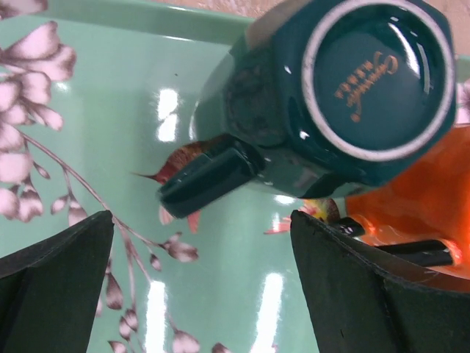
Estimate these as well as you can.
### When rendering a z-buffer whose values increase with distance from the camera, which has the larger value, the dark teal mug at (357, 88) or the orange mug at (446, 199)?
the orange mug

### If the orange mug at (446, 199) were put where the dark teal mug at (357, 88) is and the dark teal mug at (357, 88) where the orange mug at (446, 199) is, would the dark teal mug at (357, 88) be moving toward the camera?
no

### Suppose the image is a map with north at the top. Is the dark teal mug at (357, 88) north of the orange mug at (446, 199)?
yes

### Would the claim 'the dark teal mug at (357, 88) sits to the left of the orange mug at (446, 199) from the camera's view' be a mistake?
no

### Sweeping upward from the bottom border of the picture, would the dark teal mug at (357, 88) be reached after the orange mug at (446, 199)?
yes

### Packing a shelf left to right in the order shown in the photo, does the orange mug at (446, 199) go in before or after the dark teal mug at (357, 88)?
after

